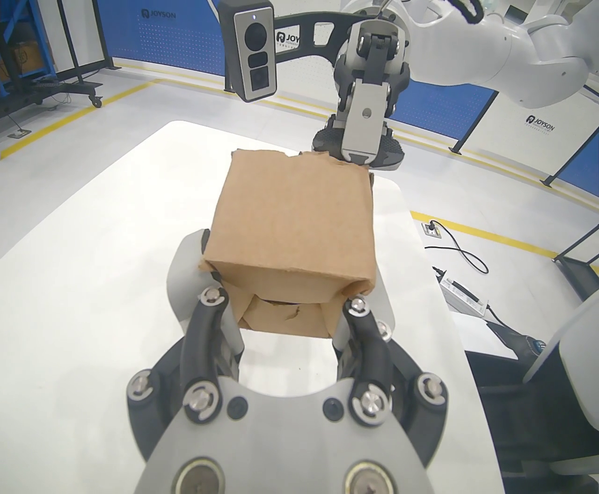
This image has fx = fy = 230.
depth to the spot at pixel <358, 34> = 6 in.
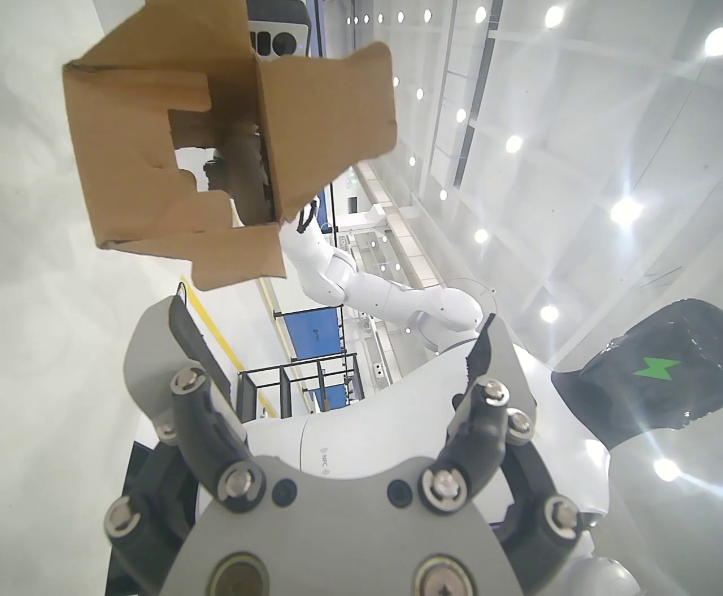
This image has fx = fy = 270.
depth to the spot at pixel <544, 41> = 122 in.
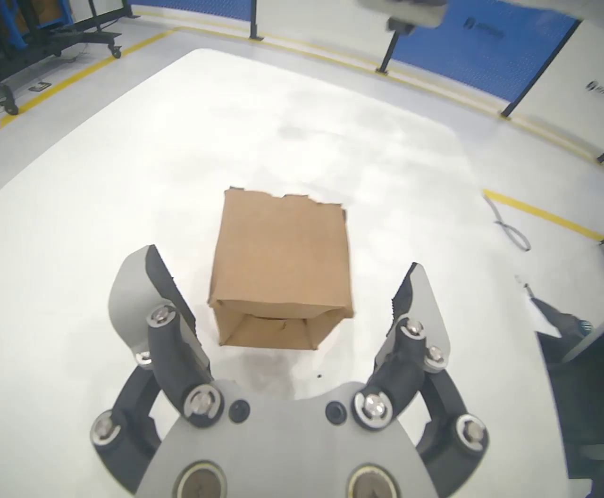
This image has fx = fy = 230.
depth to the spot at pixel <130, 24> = 86 in.
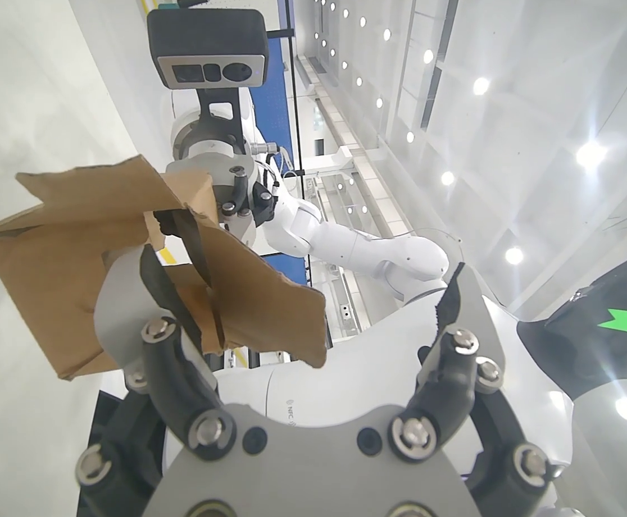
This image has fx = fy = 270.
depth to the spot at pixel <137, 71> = 73 in.
